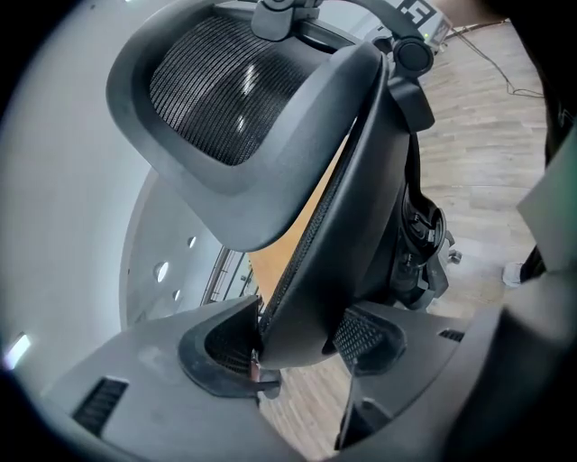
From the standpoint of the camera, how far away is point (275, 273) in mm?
789

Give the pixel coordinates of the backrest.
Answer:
(342,207)
